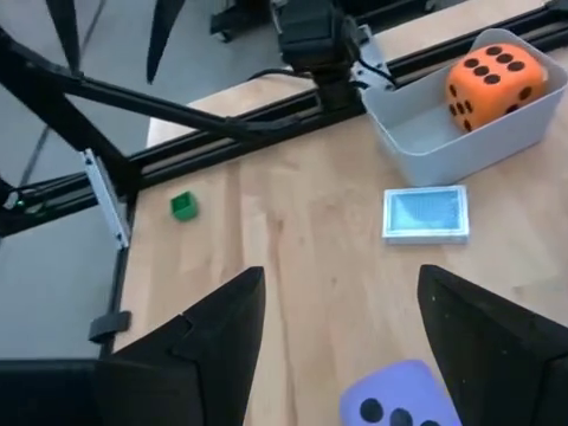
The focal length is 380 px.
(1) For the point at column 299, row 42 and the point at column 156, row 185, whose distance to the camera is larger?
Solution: point at column 156, row 185
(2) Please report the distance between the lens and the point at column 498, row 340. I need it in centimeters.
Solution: 6.6
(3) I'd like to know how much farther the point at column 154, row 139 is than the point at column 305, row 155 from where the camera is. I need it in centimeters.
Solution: 13.6
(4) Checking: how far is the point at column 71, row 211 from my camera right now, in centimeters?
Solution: 66.7
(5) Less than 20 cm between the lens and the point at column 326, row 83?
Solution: nope
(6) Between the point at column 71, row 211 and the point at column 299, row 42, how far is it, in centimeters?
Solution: 47.8
